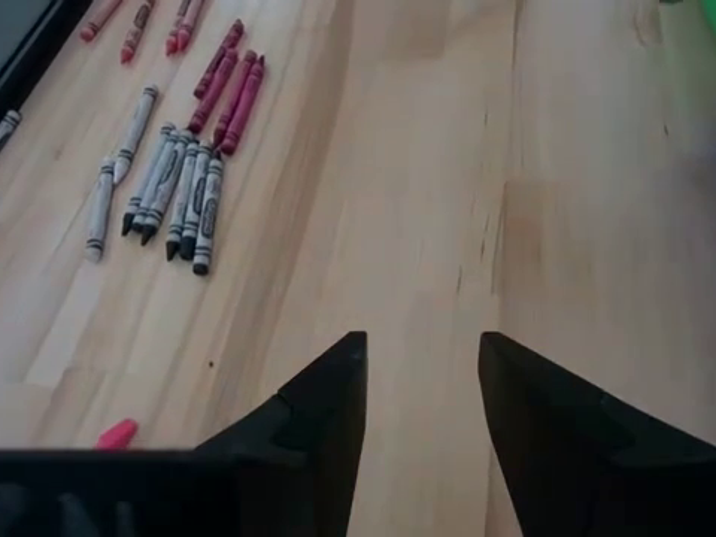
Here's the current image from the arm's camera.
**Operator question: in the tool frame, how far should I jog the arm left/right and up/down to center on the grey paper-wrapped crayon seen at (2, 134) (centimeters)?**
30.7 centimeters left / 3.0 centimeters up.

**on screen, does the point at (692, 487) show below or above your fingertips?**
Below.

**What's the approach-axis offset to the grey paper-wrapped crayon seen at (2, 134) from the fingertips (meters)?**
0.283 meters.

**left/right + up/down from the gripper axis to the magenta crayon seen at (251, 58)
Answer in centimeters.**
11.3 centimeters left / 8.3 centimeters up.

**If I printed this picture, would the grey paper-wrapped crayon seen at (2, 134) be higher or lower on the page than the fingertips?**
Higher.

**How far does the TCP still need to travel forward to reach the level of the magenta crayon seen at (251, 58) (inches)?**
11.6 inches.

